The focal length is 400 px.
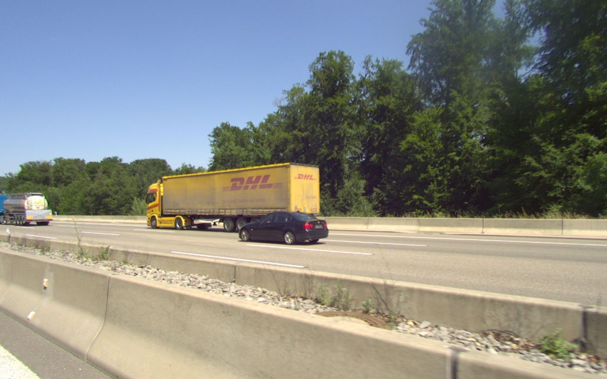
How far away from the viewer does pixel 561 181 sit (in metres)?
34.7

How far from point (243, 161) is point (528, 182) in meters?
49.2

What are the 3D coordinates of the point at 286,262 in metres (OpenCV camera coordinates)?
(-0.48, 2.01, 11.20)

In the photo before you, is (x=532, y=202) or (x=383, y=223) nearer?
(x=383, y=223)

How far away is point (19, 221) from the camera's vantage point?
4184 cm

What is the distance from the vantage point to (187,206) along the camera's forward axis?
28.6m

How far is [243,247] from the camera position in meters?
16.3

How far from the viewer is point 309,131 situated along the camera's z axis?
72.3m

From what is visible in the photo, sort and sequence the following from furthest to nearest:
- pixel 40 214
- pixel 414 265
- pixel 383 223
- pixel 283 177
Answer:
pixel 40 214, pixel 383 223, pixel 283 177, pixel 414 265

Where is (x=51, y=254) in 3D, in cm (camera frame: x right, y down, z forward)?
(-515, 129, 790)

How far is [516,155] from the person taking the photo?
39.0 m

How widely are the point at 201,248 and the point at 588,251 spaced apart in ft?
45.8

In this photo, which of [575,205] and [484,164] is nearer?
[575,205]

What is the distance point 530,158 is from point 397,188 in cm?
2018

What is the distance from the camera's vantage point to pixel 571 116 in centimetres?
3655

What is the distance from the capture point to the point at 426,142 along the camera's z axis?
50243mm

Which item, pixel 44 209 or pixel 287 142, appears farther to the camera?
pixel 287 142

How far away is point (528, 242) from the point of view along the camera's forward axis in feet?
55.7

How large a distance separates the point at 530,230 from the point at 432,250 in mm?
8769

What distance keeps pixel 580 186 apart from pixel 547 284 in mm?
32644

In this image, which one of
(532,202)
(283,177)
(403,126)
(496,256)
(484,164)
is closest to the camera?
(496,256)

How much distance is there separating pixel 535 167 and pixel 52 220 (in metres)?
47.2

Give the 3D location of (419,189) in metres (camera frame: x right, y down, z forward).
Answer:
(14.85, 0.02, 51.71)
